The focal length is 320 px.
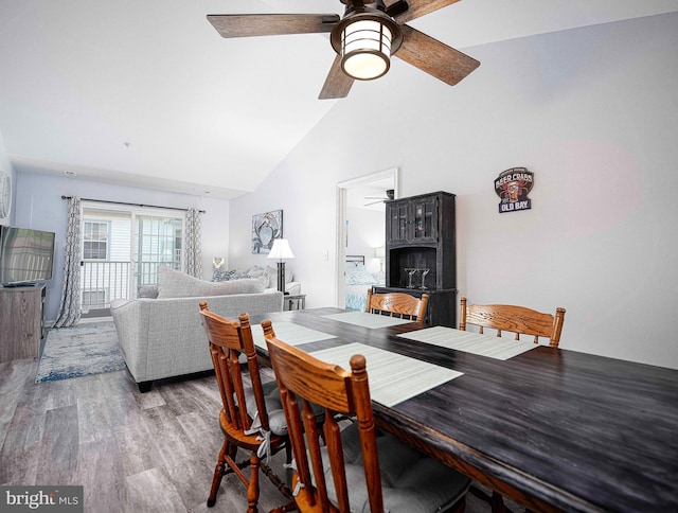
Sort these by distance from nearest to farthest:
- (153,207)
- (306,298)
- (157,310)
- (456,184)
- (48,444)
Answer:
(48,444) → (157,310) → (456,184) → (306,298) → (153,207)

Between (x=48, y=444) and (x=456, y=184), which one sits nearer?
(x=48, y=444)

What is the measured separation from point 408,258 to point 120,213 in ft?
18.3

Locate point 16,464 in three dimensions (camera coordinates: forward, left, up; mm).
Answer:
(1663, 1652, -1066)

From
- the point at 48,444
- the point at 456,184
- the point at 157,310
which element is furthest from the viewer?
the point at 456,184

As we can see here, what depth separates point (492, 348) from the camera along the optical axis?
1322mm

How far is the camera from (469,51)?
295 centimetres

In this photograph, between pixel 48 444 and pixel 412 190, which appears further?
pixel 412 190

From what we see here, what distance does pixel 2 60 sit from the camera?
3160mm

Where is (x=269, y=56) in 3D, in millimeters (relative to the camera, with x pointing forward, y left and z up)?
(3586, 766, 2206)

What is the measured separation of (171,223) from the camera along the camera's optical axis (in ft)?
21.7

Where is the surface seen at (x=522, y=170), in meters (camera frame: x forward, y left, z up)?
(2.62, -1.48, 0.70)

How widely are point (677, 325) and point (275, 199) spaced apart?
5132mm

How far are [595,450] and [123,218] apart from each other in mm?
7283

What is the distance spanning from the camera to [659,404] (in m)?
0.80

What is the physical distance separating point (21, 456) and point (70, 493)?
57 cm

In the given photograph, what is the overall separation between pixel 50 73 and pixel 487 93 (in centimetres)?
439

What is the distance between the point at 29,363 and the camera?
3309 mm

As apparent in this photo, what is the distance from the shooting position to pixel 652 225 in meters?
2.05

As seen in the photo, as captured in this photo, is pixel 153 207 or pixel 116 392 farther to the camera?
pixel 153 207

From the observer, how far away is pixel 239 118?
4492mm

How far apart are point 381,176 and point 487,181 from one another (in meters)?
1.30

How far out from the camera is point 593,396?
0.85m
